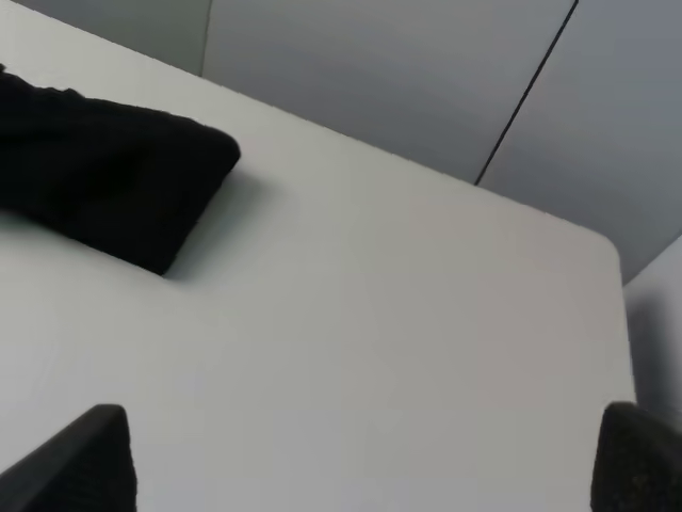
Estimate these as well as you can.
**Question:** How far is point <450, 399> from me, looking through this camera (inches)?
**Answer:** 19.8 inches.

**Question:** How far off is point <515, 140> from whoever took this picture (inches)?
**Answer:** 29.9 inches.

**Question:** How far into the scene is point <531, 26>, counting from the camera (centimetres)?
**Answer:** 67.2 centimetres.

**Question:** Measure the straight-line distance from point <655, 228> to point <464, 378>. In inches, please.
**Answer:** 16.5 inches.

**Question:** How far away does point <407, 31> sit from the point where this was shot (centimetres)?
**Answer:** 70.6 centimetres.

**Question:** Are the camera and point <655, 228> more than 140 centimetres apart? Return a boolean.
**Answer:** False

